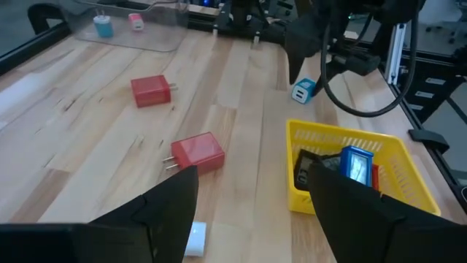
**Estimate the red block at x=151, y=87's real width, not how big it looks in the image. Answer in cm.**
5.6cm

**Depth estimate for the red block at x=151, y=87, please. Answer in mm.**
381mm

